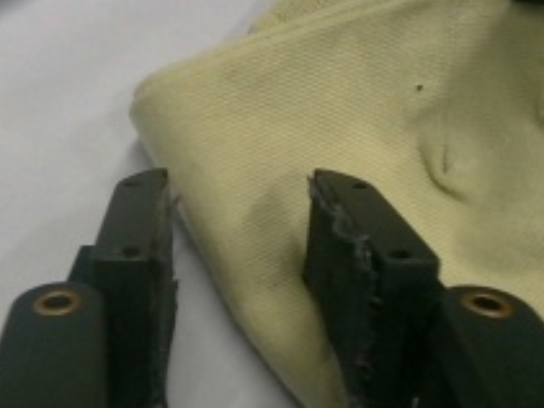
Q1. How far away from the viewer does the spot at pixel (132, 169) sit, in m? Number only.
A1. 0.119

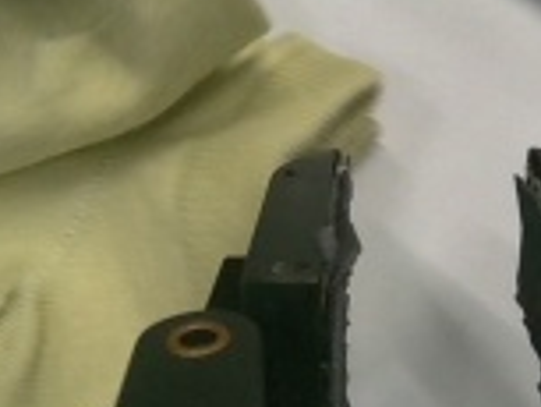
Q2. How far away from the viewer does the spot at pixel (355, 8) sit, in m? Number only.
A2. 0.161

